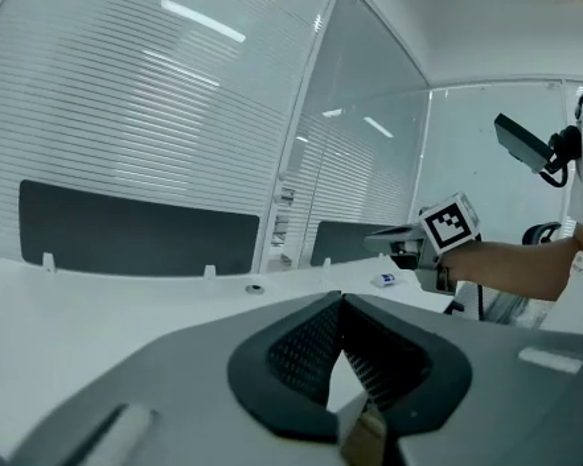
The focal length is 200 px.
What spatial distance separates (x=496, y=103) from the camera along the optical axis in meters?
0.76

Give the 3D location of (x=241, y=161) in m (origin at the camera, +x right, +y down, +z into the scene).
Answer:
(-0.183, -0.243, 0.679)

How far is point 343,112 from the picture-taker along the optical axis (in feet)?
2.75

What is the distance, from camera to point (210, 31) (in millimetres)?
460

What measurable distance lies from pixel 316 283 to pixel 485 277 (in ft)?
2.17

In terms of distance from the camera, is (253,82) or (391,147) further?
(391,147)

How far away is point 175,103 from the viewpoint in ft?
1.68

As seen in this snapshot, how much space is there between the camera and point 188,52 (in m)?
0.46

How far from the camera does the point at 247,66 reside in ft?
1.86

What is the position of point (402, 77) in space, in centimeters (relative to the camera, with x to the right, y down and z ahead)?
(73.4, -108.8, 97.7)

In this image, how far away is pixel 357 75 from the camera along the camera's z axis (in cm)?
80.6

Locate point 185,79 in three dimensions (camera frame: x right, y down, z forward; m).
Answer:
(-0.356, -0.448, 0.497)

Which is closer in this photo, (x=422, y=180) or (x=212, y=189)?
(x=212, y=189)

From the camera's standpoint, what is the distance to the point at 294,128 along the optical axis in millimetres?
730

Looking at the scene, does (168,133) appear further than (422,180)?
No

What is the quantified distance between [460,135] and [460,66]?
68.4 cm

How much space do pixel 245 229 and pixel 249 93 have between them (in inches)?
19.17

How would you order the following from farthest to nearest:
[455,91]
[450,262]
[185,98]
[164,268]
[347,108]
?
[455,91] > [347,108] > [164,268] > [185,98] > [450,262]

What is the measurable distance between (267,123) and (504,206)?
1517 mm

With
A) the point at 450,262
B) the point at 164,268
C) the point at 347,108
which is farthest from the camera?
the point at 347,108

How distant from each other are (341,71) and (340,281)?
1015 mm

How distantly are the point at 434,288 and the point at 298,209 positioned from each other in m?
0.66

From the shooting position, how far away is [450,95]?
41.26 inches
